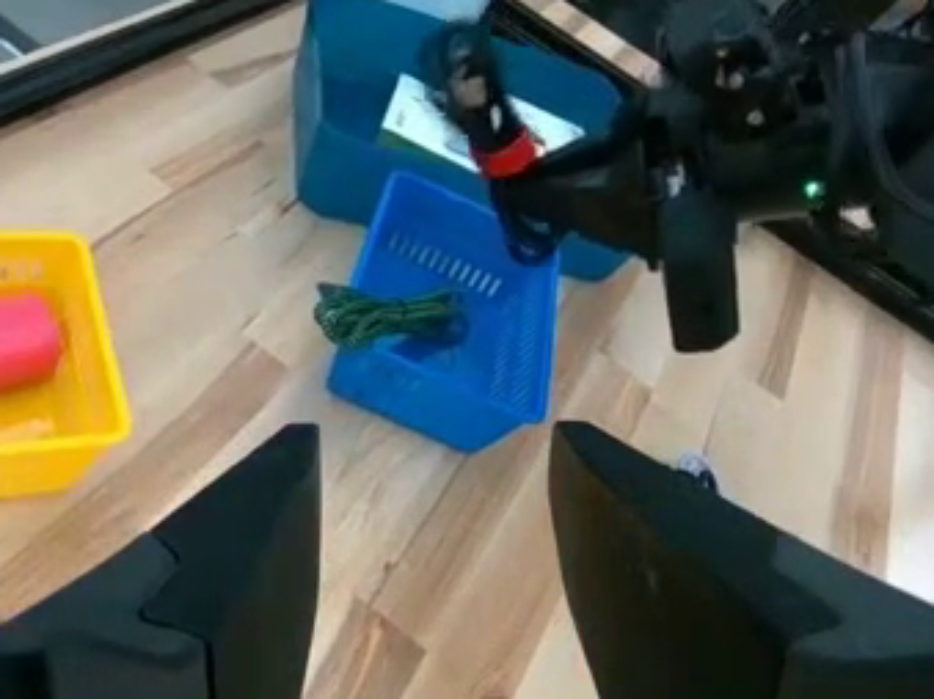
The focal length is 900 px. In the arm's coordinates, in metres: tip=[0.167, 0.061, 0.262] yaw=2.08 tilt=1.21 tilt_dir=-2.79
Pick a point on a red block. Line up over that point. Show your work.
Red block: pixel (6, 342)
Spot straight below the gripper: below the picture
Offset right in the picture ~ -0.084 m
Offset up in the picture ~ 0.203 m
Picture right, in the arm's axes = (cos(yaw), sin(yaw)) = (cos(2.08), sin(2.08)) = (-0.487, 0.873)
Picture up, in the arm's axes = (-sin(yaw), cos(yaw)) = (-0.873, -0.487)
Move = offset right * picture right + offset up * picture up = -0.084 * (-0.487, 0.873) + 0.203 * (-0.873, -0.487) = (-0.136, -0.172) m
Target = tip + move = (0.167, 0.061) + (-0.136, -0.172) = (0.031, -0.111) m
Length of the move = sqrt((-0.136)**2 + (-0.172)**2) = 0.219 m
Lined up to begin with (within 0.02 m)? 0.219 >= 0.02, so no
